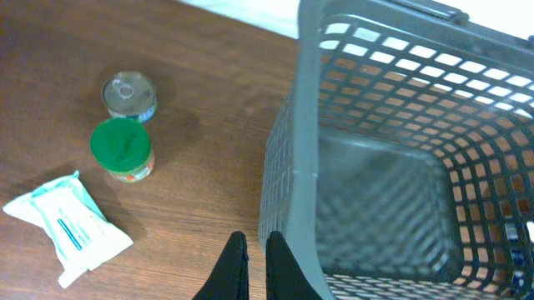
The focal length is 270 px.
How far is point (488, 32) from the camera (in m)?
0.280
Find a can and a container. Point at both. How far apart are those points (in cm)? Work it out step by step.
Can: at (128, 90), depth ≈ 40.6 cm
Container: at (121, 146), depth ≈ 33.0 cm
Difference across the image ≈ 9.1 cm
Depth difference = 40.6 − 33.0 = 7.6 cm
Straight-line distance = √(difference across the image² + depth difference²) = √(9.1² + 7.6²) = 11.9 cm
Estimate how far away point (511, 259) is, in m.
0.390
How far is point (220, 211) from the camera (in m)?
0.416
